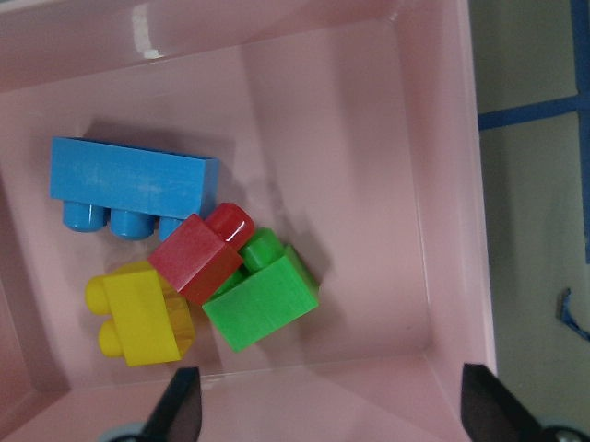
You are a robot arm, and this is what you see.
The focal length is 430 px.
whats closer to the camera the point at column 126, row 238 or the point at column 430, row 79 The point at column 430, row 79.
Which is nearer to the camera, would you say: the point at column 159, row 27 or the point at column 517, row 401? The point at column 517, row 401.
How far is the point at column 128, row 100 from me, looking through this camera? 11.0 inches.
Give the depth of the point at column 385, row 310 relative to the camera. 11.6 inches.
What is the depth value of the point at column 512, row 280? 11.2 inches.
